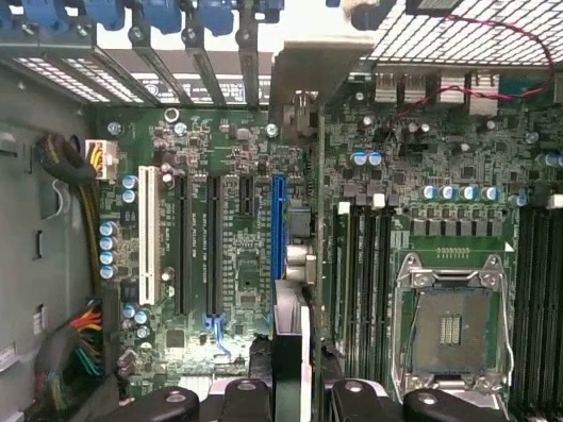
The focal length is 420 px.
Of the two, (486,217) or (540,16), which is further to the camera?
(486,217)

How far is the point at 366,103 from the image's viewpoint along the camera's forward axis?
0.892 ft

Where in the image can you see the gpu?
[293,331]

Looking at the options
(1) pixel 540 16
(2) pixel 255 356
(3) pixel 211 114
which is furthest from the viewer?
(3) pixel 211 114

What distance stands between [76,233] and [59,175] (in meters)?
0.056

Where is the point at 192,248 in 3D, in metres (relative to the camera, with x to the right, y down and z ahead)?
(-0.058, 0.024, 0.270)

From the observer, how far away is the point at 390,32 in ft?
0.637

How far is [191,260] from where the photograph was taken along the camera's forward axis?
270mm

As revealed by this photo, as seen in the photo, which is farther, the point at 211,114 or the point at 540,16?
the point at 211,114

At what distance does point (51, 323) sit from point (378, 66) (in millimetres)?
231

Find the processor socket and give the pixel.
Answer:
[451, 331]

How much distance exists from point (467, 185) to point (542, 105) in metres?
0.066

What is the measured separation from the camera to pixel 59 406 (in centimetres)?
20.0

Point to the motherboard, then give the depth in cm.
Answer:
(243,272), 27.3 cm

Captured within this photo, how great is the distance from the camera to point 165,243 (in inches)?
10.62

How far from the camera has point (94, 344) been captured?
9.68 inches

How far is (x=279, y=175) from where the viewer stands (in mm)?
268

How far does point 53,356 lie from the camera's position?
20.6 cm

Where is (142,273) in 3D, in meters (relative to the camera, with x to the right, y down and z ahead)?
(-0.087, 0.039, 0.257)

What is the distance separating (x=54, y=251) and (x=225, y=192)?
105 millimetres
